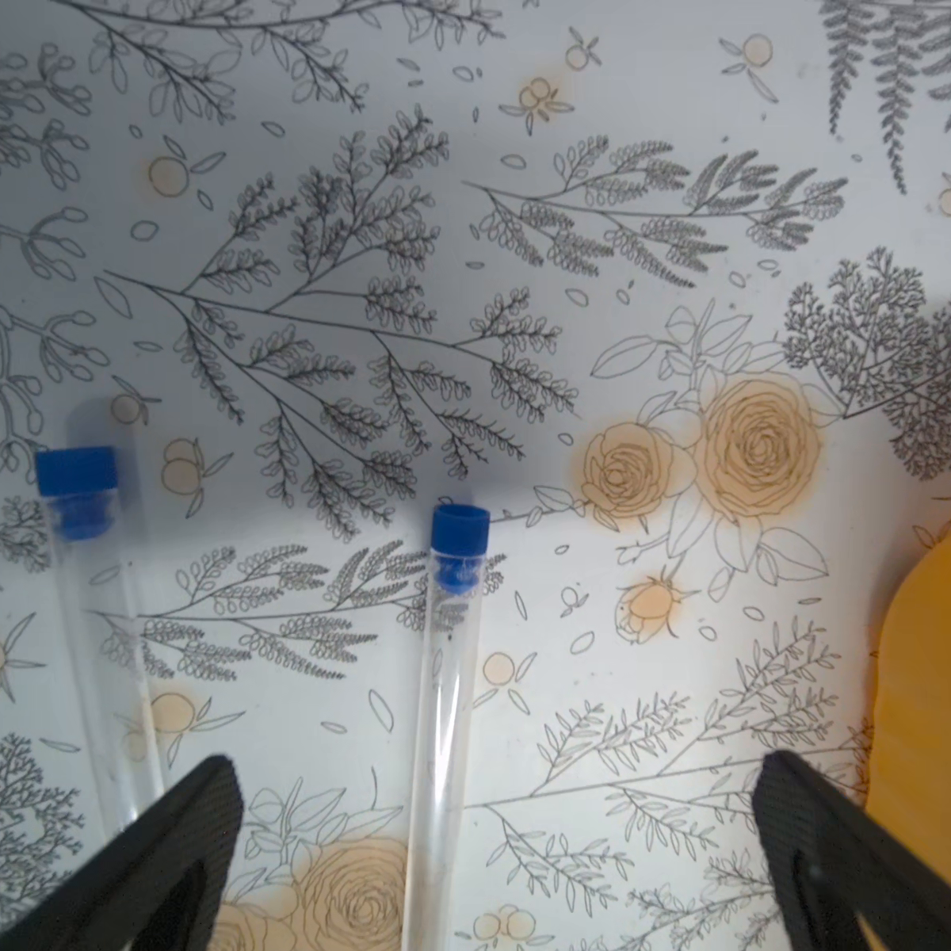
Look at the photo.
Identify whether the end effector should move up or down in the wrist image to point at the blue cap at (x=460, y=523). up
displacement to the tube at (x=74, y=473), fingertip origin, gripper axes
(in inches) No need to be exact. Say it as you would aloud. left: four inches, then up: one inch, then forward: two inches
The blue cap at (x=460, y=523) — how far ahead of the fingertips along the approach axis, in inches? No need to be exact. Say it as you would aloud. two inches
